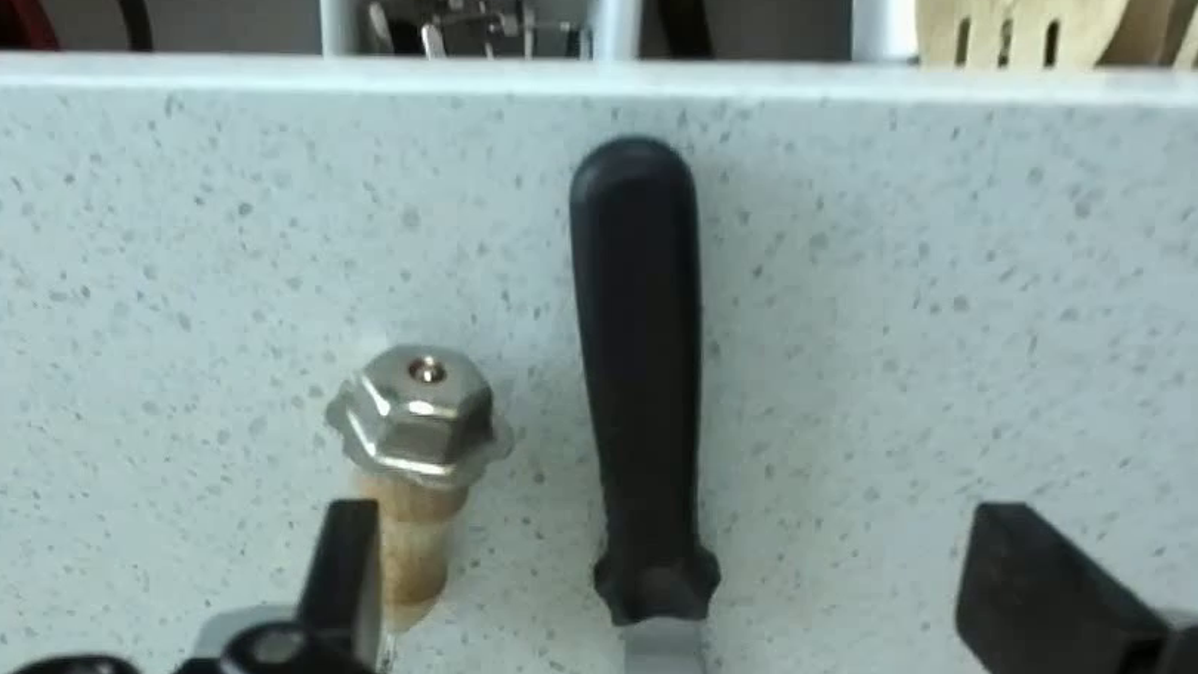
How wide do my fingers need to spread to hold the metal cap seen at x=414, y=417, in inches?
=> 1.4 in
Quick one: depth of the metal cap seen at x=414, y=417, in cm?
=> 25.3 cm
